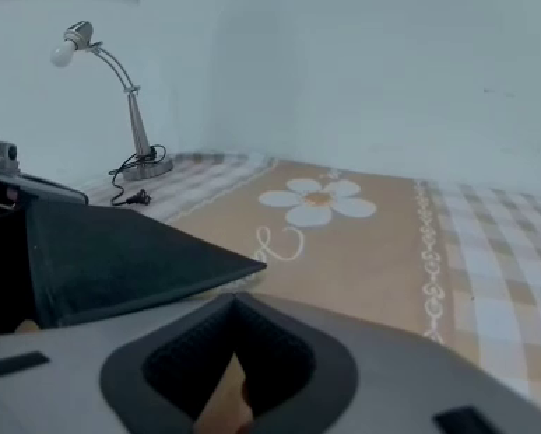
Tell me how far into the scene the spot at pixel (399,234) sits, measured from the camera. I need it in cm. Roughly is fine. That's 24 centimeters.
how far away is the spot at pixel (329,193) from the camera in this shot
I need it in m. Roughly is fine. 0.35 meters, roughly.
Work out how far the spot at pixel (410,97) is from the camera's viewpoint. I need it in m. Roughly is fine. The depth is 0.33 meters.
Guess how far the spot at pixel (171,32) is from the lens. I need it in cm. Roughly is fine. It's roughly 49 centimeters from the lens.
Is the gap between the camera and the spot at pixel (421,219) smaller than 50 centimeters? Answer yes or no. Yes
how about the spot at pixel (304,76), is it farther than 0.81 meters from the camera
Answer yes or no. No
